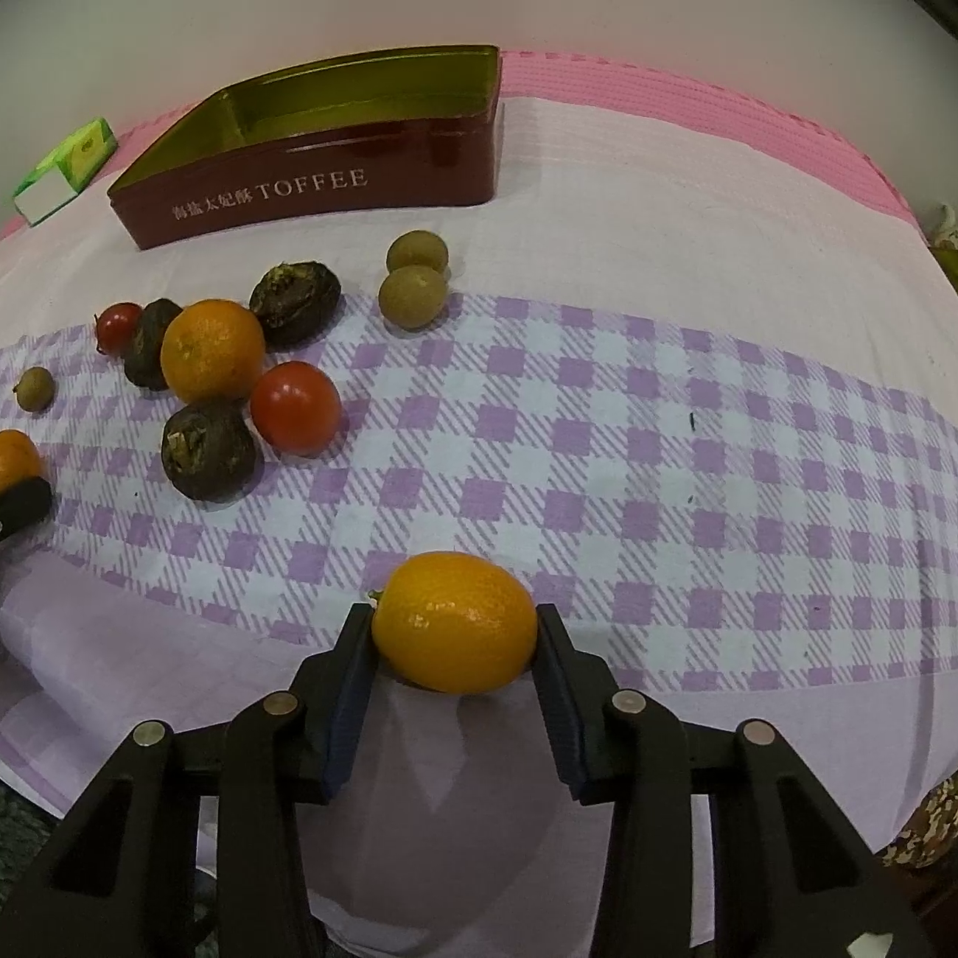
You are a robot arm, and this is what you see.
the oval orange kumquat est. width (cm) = 4.1
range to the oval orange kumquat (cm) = 10.1
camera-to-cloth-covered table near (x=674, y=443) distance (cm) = 14.5
